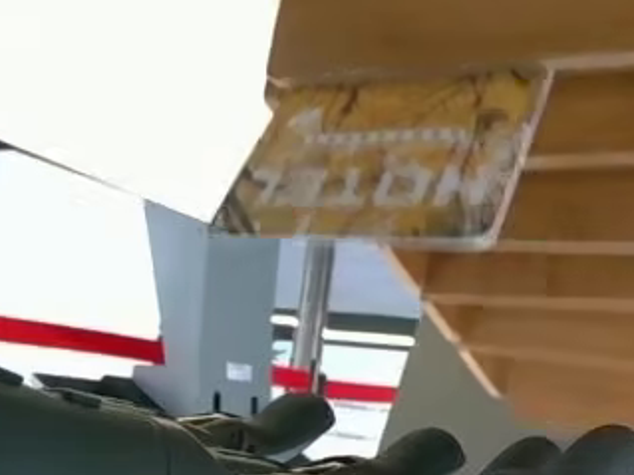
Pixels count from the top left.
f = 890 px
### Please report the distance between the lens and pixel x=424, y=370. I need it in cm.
36.9 cm.

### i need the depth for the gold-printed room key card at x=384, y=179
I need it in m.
0.151 m.

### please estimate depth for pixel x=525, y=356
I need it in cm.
24.3 cm.

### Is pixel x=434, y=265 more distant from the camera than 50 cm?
No.

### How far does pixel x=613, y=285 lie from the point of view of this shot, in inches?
8.1 in.

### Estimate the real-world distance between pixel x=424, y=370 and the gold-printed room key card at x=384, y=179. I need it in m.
0.229 m.

